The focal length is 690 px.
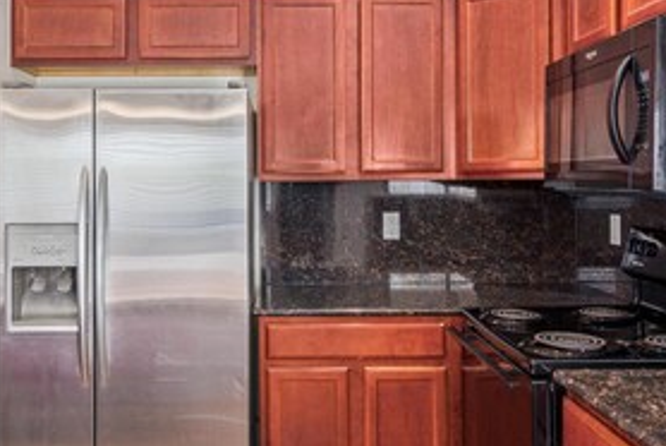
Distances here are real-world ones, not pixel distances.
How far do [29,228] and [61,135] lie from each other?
0.34 meters

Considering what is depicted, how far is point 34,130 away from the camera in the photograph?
2318mm

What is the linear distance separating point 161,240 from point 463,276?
4.61 ft

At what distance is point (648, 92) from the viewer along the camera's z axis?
5.69ft

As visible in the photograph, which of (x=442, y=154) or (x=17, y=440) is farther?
(x=442, y=154)

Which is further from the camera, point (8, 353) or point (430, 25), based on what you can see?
point (430, 25)

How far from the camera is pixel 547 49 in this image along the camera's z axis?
2.63 metres

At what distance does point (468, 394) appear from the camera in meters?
2.41

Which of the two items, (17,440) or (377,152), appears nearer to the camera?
(17,440)

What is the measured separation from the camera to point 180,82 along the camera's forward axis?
10.0 ft

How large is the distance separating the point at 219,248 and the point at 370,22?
43.3 inches

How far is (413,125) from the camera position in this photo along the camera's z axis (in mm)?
2799

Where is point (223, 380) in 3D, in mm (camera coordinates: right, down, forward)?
(-389, 548, 2434)

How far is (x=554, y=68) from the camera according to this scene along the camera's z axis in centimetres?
244

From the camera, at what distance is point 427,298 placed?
2814 millimetres

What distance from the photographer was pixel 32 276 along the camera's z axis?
2399mm

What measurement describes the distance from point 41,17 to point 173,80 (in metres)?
0.61

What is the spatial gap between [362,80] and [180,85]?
2.81 ft

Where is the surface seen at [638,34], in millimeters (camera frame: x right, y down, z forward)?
(758, -473, 1776)

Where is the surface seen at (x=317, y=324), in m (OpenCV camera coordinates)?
(-0.06, 0.37, 2.55)

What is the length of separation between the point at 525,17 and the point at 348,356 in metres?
1.43
